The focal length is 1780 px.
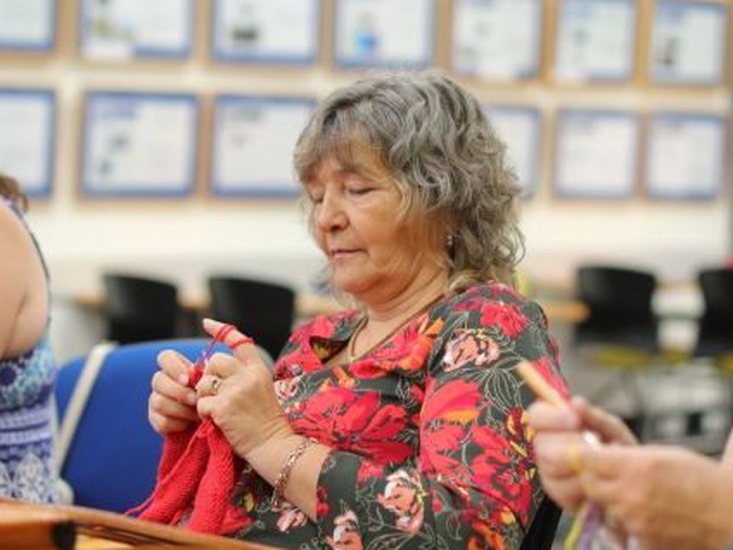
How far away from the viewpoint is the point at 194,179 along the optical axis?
24.9 feet

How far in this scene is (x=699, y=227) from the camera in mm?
9381

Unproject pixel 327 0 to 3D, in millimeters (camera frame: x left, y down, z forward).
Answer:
(171, -1203, 7830)

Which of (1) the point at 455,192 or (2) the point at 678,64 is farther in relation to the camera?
(2) the point at 678,64

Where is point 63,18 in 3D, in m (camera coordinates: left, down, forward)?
(1.22, -1.03, 7.13)

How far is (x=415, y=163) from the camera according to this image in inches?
96.0

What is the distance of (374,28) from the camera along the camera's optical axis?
8.00m

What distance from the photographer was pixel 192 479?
2325mm

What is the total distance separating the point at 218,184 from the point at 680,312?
2942mm

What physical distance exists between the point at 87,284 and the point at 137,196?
0.47 m

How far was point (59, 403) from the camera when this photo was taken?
322 cm

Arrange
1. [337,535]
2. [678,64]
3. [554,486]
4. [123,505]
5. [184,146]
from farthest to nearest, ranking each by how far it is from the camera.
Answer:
[678,64]
[184,146]
[123,505]
[337,535]
[554,486]

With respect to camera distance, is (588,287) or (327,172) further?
(588,287)

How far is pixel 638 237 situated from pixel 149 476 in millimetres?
6404

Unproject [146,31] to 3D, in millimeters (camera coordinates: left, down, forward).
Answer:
(909, -1001, 7337)

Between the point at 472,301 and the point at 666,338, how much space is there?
24.0ft

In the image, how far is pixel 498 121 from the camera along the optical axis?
8.49 metres

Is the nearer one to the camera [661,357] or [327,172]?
[327,172]

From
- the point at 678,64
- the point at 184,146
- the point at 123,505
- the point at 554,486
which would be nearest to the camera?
the point at 554,486

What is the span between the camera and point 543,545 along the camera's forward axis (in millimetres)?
2266

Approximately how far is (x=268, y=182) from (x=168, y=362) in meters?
5.50

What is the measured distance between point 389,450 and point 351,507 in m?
0.18

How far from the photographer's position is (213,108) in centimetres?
756
